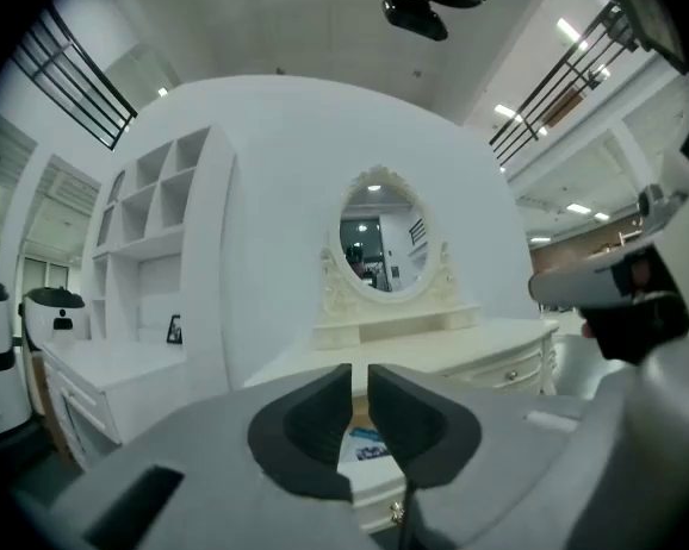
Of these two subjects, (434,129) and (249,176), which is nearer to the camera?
(249,176)

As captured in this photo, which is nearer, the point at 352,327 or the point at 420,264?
the point at 352,327

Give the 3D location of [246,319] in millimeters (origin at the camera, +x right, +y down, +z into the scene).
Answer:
(-463, 207, 779)

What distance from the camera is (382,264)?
33.02 inches

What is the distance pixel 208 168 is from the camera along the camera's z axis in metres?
0.689

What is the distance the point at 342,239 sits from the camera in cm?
85.0

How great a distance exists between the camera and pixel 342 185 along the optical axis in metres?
0.882

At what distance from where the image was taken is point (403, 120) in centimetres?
99.2

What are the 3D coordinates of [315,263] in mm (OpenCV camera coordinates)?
(-135, -52, 820)

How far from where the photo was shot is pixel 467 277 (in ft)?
2.656

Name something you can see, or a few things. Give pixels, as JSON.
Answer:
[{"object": "oval mirror", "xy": [380, 238]}]

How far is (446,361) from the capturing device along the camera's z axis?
0.362m

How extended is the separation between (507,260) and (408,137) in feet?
3.294

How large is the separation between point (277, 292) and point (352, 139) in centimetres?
97.3

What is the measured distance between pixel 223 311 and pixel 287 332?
343mm

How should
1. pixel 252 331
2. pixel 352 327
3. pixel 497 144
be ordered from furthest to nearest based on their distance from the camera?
pixel 497 144
pixel 252 331
pixel 352 327

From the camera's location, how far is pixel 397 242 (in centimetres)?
86.1

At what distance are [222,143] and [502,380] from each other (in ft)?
5.181
